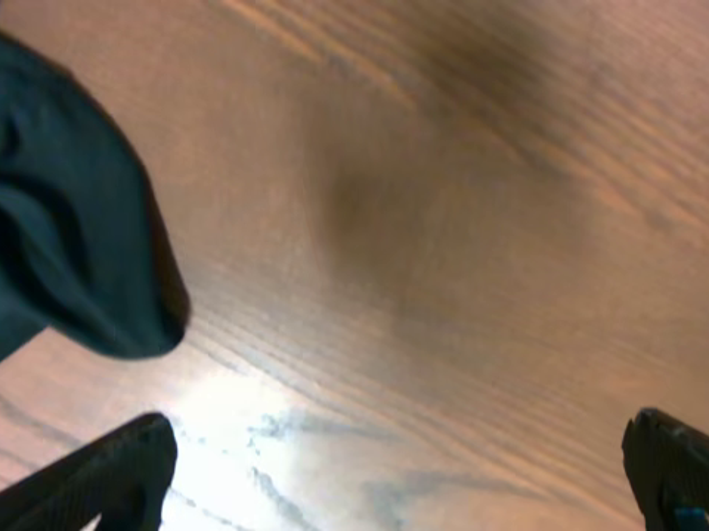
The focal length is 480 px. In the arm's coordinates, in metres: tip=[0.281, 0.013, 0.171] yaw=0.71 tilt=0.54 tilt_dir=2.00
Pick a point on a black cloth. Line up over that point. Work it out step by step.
Black cloth: pixel (40, 250)
Spot straight below the gripper: (345, 344)
Error right in the image: about -0.154 m
Error up in the image: about 0.049 m
Image right, in the arm's axes = (cos(yaw), sin(yaw)) = (cos(0.71), sin(0.71)) = (0.758, 0.652)
Image up, in the arm's axes = (-sin(yaw), cos(yaw)) = (-0.652, 0.758)
Move = error right * image right + error up * image up = -0.154 * (0.758, 0.652) + 0.049 * (-0.652, 0.758) = (-0.149, -0.063) m
Goal = tip + move = (0.281, 0.013) + (-0.149, -0.063) = (0.132, -0.050) m
Length of the move = sqrt((-0.149)^2 + (-0.063)^2) = 0.162 m
Lined up before moving (within 0.02 m)? 0.162 >= 0.02, so no
